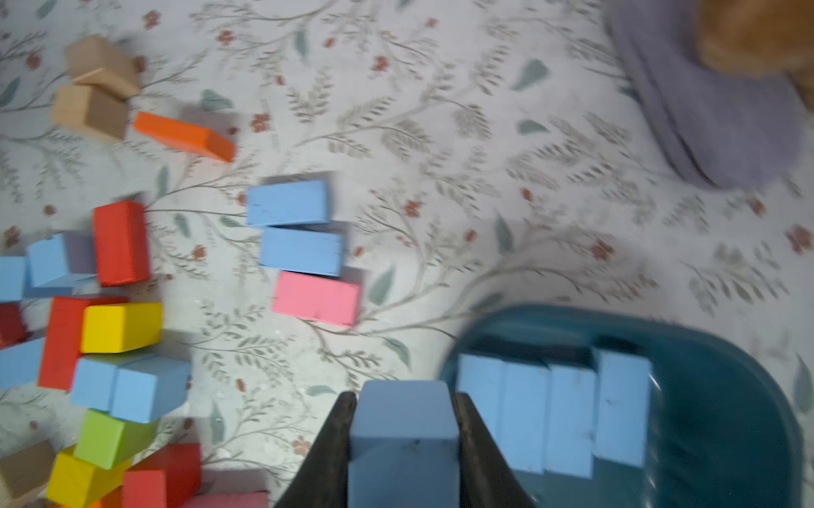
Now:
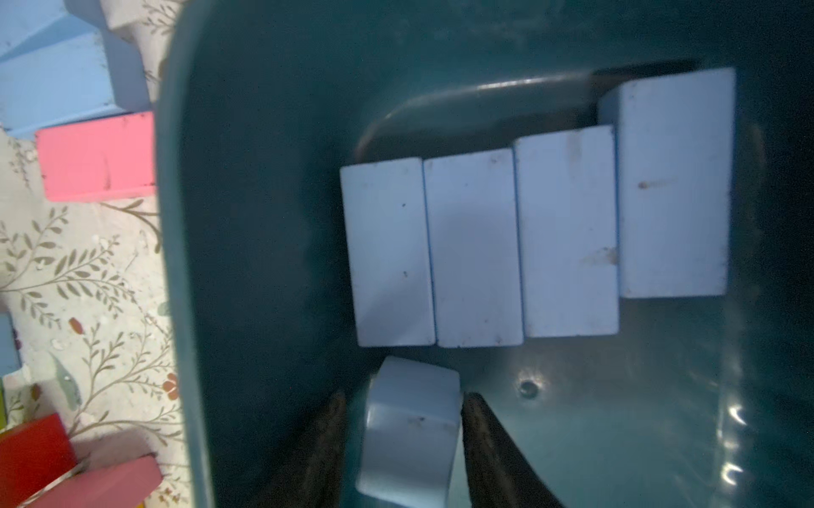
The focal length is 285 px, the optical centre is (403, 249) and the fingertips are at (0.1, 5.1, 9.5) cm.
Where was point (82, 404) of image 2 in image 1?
[223, 441]
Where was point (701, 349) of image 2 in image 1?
[633, 494]
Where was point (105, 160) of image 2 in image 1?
[319, 301]
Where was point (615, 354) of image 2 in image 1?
[589, 488]
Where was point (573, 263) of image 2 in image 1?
[572, 434]
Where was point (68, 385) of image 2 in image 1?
[217, 424]
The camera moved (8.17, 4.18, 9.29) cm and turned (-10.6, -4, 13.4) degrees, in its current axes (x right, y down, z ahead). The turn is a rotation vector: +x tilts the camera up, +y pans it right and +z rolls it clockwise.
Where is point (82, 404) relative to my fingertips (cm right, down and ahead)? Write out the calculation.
Same point in image 1: (223, 441)
Lens distortion: small
Without the rotation = (223, 441) rotated by (10.6, 4, -13.4) degrees = (303, 396)
Disparity in x = 303 - 82 = 221 px
Pixels from centre = 303 - 403 = -100 px
Depth = (focal length * move right - pixels from centre * move ahead) / disparity = (285 * 8.17 - (-100) * 9.29) / 221 = (2328.45 - (-929)) / 221 = 3257.45 / 221 = 14.7 cm
Right of the camera ~ -16.7 cm
Down from the camera ~ 7.5 cm
Offset = (right, down, depth) - fingertips = (-16.7, 7.5, 14.7) - (0.1, 5.1, 9.5) = (-16.8, 2.4, 5.2) cm
Would closing now pinch that exact spot? no
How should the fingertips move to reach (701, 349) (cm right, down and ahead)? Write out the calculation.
Same point in image 1: (633, 494)
Lens distortion: small, but non-square pixels can throw off triangulation
Depth by eye ~ 9.9 cm
Right of the camera ~ 10.4 cm
Down from the camera ~ 3.3 cm
Offset = (right, down, depth) - fingertips = (10.4, 3.3, 9.9) - (0.1, 5.1, 9.5) = (10.3, -1.8, 0.4) cm
Would closing now pinch that exact spot? no
